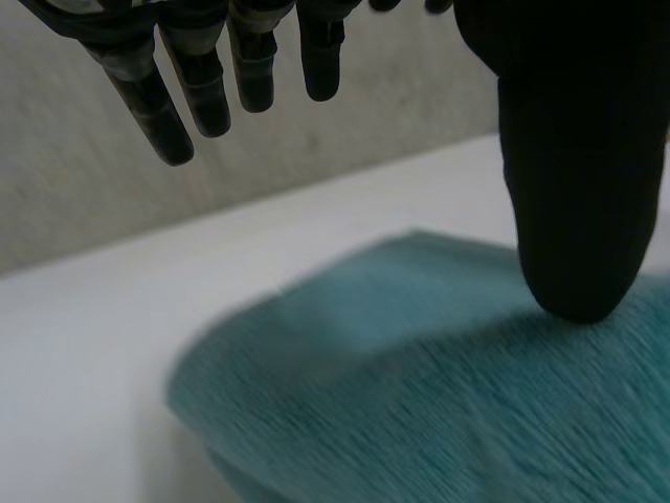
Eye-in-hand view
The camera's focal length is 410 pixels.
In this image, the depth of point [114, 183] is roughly 568 millimetres.
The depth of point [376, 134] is 760 millimetres.
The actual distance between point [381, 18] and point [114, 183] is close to 509 millimetres.
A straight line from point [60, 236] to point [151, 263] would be 166 millimetres long.
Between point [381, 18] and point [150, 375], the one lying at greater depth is point [381, 18].
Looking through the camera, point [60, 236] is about 553 millimetres away.
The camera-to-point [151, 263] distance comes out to 495 millimetres.
